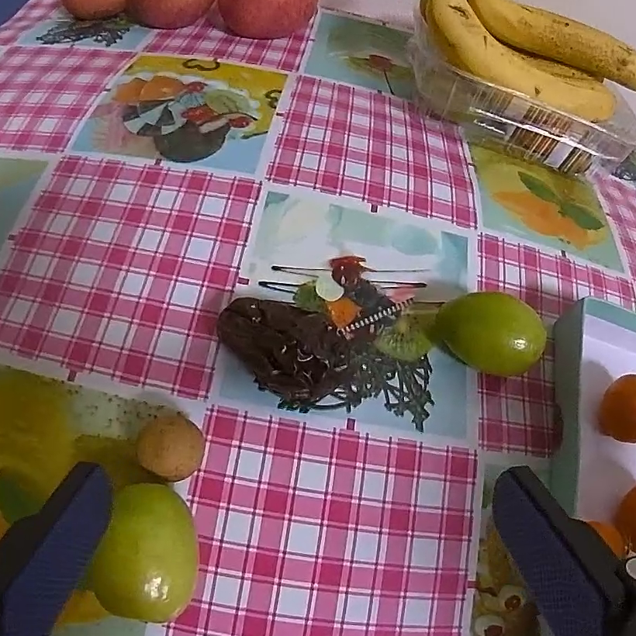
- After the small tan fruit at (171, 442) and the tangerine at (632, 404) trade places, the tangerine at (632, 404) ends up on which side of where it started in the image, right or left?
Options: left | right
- left
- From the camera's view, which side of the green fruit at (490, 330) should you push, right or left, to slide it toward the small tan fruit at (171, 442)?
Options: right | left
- right
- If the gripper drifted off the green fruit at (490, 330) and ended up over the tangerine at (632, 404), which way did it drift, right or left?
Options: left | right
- right
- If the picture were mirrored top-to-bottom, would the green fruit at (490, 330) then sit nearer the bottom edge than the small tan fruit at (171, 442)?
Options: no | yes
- yes
